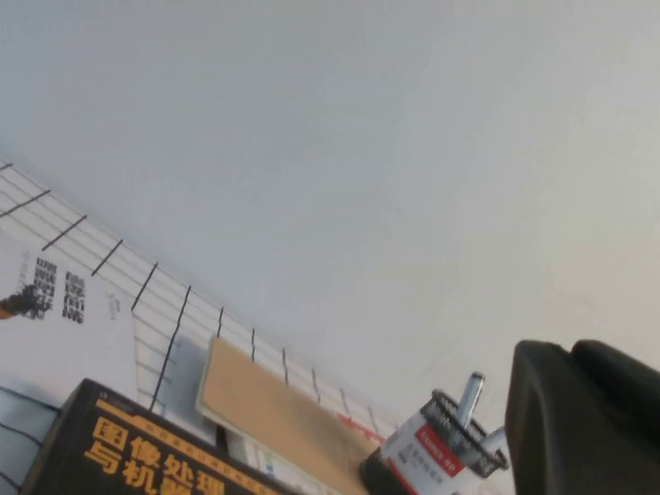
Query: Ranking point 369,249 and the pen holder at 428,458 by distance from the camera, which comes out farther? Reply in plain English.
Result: Point 369,249, I'd say.
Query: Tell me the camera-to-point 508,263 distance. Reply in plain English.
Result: I'd say 76.4 centimetres.
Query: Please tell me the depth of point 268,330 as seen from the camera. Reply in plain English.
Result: Its depth is about 77.0 centimetres.
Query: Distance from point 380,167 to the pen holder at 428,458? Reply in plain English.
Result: Straight line: 33.3 centimetres.
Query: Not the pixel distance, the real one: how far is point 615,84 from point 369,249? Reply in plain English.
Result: Approximately 33.0 centimetres.
